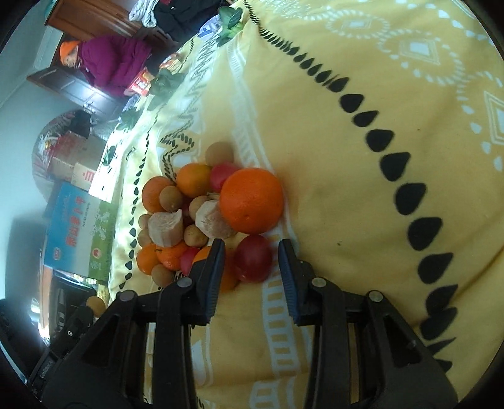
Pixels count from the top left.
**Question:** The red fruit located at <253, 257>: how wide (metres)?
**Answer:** 0.025 m

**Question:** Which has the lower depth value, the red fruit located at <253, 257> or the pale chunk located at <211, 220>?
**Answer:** The red fruit

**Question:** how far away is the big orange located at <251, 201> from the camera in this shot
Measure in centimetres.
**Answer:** 10.2 cm

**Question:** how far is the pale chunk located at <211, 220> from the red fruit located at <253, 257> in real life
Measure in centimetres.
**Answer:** 4.2 cm

